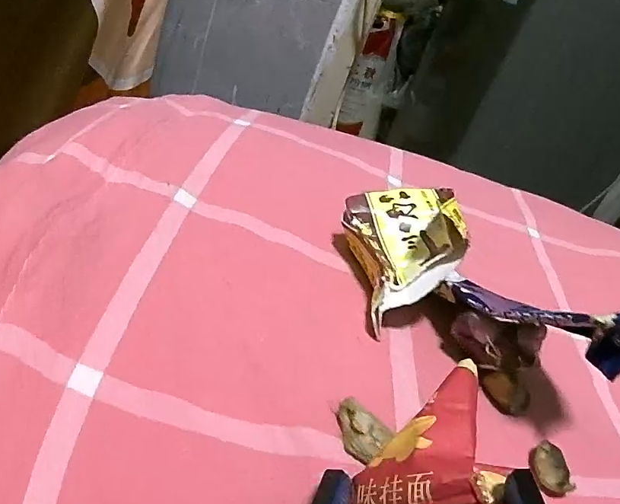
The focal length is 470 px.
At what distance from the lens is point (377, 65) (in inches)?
56.06

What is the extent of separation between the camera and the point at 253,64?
1.966 feet

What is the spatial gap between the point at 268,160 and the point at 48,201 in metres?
0.127

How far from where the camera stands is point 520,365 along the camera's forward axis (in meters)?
0.164

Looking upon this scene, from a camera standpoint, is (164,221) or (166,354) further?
(164,221)

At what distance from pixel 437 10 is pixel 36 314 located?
59.78 inches

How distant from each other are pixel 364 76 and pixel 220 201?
1.349 meters

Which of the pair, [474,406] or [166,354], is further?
[166,354]

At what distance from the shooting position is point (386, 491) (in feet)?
0.313

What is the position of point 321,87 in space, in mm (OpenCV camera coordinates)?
(6, -231, 630)

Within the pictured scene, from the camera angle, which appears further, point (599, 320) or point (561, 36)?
point (561, 36)

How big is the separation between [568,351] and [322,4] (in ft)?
1.732

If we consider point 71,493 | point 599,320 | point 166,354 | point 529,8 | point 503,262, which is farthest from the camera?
point 529,8

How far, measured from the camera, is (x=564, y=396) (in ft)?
0.575

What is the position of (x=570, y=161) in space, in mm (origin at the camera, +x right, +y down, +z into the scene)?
(642, -265, 1053)

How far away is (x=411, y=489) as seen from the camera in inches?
3.62

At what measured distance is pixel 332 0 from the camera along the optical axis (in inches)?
21.69

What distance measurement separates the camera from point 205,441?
4.84 inches

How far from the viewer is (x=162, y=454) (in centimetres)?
11.6

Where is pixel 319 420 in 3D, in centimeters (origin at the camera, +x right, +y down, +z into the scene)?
(0.2, 5.2, 13.9)

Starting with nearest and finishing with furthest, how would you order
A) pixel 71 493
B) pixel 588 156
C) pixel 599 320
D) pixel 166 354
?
pixel 71 493 → pixel 599 320 → pixel 166 354 → pixel 588 156

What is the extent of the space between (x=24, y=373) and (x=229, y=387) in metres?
0.067

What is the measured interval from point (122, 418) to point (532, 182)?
3.849 feet
